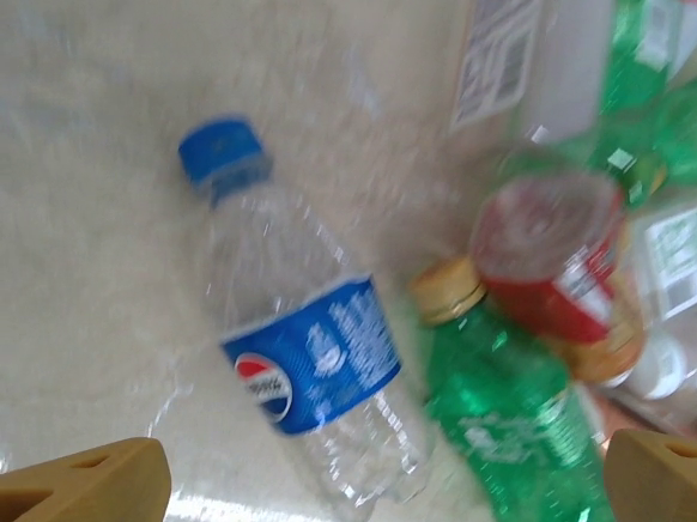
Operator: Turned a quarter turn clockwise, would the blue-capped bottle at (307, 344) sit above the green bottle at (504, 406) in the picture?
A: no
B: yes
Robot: B
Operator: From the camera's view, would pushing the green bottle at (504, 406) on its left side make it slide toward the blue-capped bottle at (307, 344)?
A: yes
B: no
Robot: B
